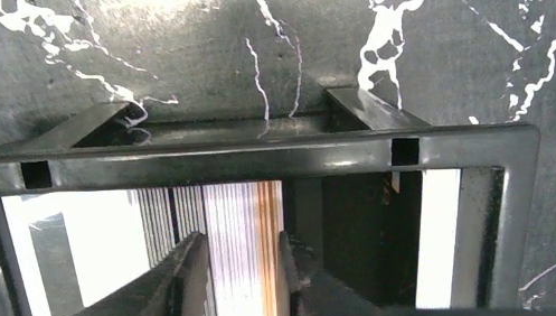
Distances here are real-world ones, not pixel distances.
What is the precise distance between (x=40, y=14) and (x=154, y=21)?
1.62 inches

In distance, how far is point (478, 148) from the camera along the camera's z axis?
116 millimetres

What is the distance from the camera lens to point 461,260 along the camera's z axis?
14.0 cm

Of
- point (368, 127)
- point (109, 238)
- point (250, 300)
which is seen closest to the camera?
point (368, 127)

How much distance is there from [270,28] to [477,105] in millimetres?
89

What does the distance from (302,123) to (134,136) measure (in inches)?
2.48

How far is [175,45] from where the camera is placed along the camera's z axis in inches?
7.21

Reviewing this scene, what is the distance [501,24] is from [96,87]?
15.7 cm

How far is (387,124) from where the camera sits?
0.433 feet

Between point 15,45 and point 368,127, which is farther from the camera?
point 15,45

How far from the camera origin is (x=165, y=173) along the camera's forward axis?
111mm

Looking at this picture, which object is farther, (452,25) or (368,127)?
(452,25)

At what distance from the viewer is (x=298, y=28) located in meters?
0.185

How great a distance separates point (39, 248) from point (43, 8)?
90 mm

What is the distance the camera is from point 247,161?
11.1 cm

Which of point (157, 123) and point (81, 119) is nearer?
point (81, 119)

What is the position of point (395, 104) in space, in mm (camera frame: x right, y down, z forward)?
(47, -21, 196)

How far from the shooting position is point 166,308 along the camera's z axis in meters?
0.101

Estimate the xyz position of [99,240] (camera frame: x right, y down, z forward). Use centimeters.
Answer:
(-5.6, 2.6, 14.9)

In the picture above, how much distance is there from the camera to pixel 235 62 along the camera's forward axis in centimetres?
18.7

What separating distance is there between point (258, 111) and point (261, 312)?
77 mm

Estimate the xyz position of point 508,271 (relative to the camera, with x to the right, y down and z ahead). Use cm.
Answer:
(6.3, 3.1, 13.2)

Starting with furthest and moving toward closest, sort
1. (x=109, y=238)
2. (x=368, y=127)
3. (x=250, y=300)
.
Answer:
1. (x=250, y=300)
2. (x=109, y=238)
3. (x=368, y=127)
